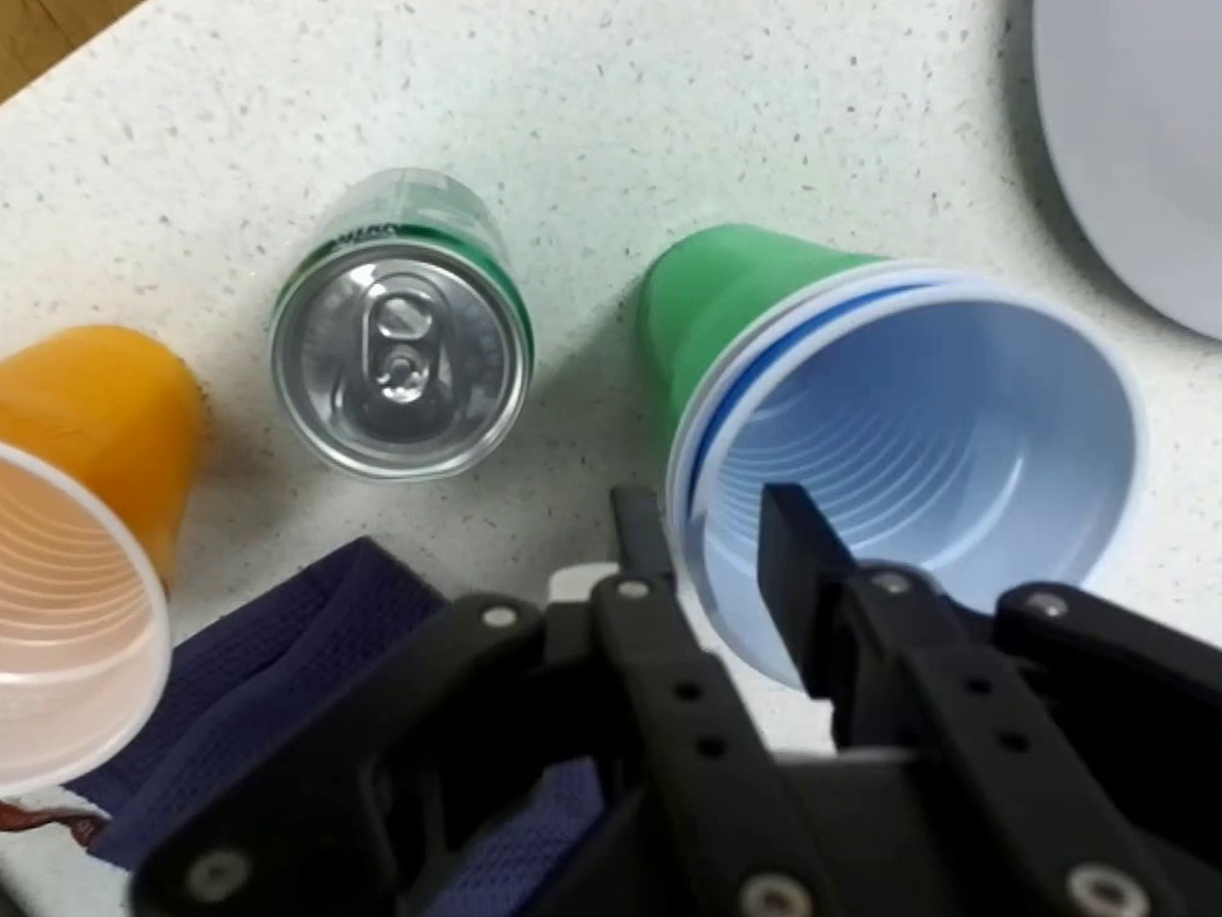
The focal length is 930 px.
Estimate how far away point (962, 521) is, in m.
0.221
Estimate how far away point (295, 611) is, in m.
0.326
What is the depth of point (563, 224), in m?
0.285
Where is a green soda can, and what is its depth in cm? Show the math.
Pixel: (401, 348)
Edge pixels: (274, 324), (530, 324)
Apparent size = 530 - 274 = 256 px
True size ≈ 5.2 cm
Depth = focal length × true size / apparent size = 930 × 5.2 / 256 = 18.9 cm
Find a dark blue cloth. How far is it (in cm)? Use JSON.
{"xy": [299, 641], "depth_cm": 31.8}
